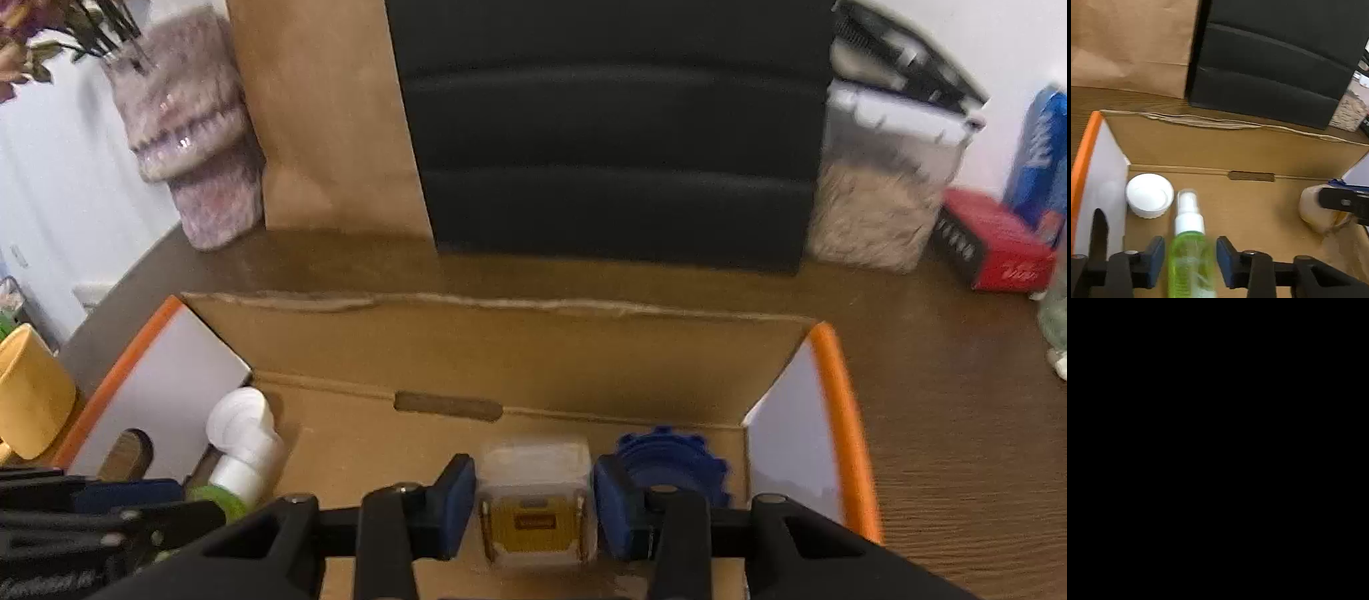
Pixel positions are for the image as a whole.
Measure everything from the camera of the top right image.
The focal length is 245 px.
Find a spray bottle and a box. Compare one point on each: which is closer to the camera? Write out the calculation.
Spray bottle: at (1190, 257), depth ≈ 16.3 cm
Box: at (1080, 173), depth ≈ 13.9 cm
Comparison: 13.9 < 16.3
Closer to the camera: box
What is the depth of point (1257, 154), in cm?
24.9
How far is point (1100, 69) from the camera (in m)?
0.33
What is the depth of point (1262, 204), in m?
0.25
